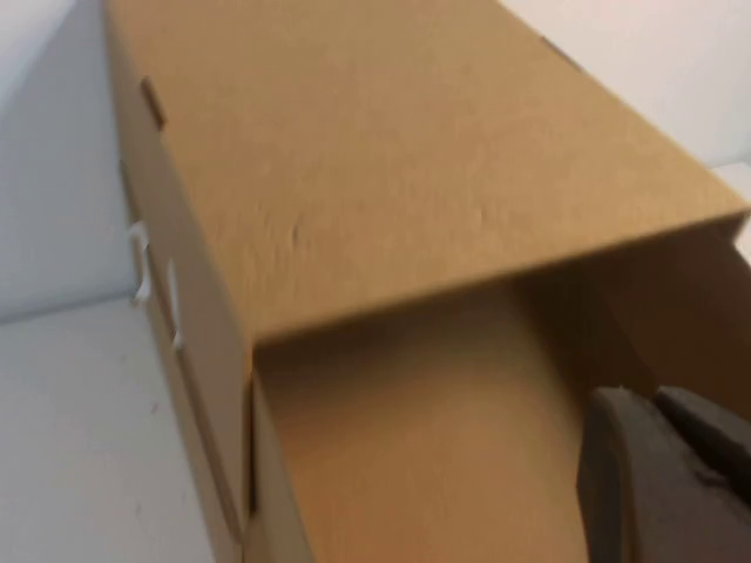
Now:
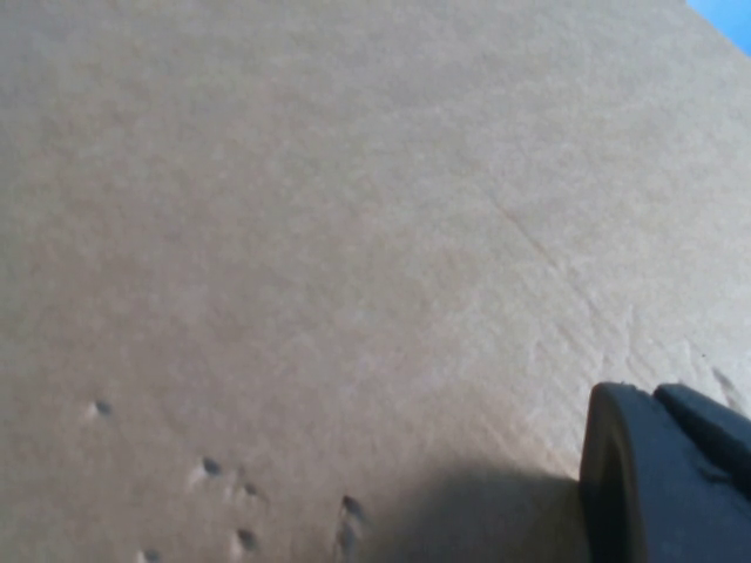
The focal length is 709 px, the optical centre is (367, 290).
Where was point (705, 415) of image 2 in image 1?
on the gripper
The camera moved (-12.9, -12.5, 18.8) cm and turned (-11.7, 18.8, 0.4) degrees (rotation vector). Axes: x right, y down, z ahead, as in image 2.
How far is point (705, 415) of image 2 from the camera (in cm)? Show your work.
In image 1: it moves with the camera, so can't triangulate
Depth by eye ≈ 10.1 cm
